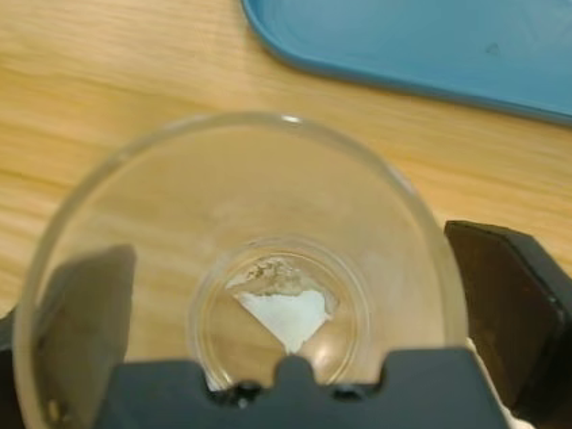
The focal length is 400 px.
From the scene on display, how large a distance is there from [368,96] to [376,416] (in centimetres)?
13.4

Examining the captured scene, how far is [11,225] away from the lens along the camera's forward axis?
0.526 ft

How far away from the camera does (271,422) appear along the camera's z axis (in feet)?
0.15

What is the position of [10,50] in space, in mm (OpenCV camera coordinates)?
(-116, -68, 181)

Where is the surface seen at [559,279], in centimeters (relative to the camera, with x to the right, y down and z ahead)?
(5.4, 1.3, 7.8)

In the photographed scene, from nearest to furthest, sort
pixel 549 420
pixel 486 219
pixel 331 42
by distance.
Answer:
pixel 549 420 → pixel 486 219 → pixel 331 42

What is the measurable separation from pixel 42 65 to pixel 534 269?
19.4 centimetres

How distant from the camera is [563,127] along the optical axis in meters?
0.15

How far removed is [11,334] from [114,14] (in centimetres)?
15.2

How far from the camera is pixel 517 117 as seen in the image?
0.15 meters

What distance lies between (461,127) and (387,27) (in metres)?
0.05

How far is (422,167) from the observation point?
0.497 ft

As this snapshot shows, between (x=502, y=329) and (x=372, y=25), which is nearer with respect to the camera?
(x=502, y=329)

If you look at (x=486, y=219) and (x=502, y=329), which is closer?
(x=502, y=329)

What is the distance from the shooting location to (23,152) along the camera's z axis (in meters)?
0.17

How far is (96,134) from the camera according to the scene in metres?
0.17

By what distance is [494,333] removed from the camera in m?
0.09
